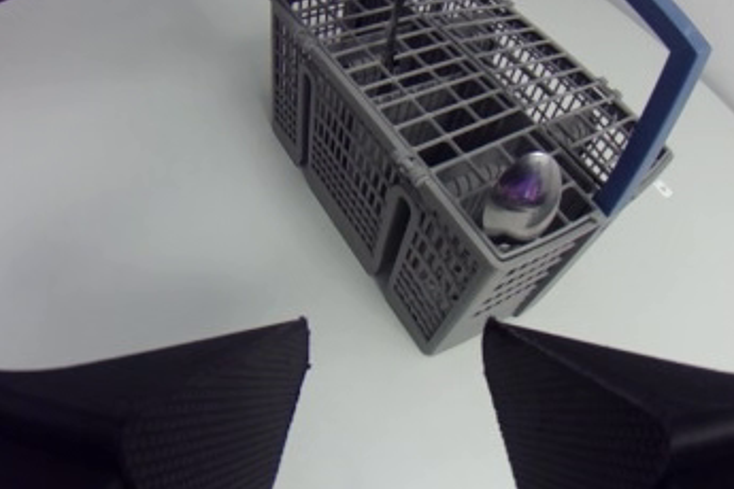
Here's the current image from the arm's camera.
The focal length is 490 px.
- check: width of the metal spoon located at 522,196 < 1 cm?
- nope
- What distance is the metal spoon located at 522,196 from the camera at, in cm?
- 17.9 cm
